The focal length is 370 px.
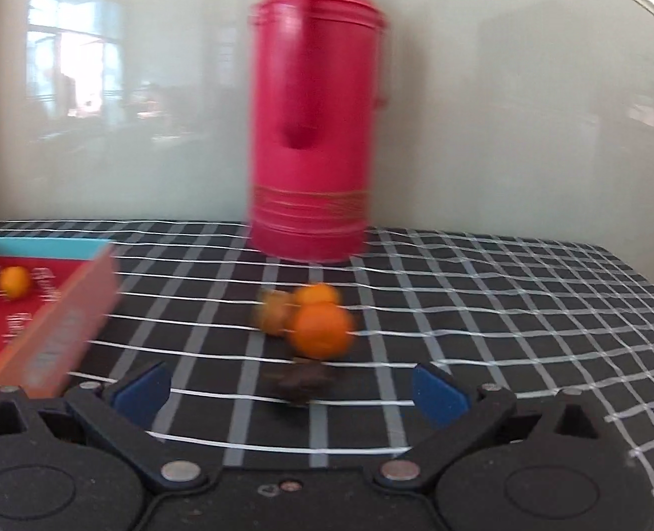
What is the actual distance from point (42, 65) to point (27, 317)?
1.500 feet

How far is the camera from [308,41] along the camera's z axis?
0.966 ft

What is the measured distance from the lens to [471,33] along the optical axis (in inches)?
17.54

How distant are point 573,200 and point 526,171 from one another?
0.409ft

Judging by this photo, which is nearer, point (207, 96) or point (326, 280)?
point (326, 280)

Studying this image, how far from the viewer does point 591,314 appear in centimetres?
34.9

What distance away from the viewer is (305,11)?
274 millimetres

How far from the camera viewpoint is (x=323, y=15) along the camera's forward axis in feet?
0.981

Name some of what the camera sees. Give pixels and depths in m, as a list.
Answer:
- glossy pale wall [501, 112]: 0.495 m
- black checked counter [501, 297]: 0.371 m
- red cardboard tray [66, 307]: 0.206 m

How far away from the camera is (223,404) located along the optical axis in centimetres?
21.2

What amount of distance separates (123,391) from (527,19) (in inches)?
26.36

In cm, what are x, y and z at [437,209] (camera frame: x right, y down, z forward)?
(17.1, -8.7, 55.2)

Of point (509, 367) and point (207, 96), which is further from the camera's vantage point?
point (207, 96)

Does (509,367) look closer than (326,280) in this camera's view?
Yes

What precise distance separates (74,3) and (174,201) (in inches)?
15.49

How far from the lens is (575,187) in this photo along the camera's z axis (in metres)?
0.547

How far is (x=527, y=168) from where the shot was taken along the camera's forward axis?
1.745 feet

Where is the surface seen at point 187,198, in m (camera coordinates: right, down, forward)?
(-0.207, -0.102, 0.523)
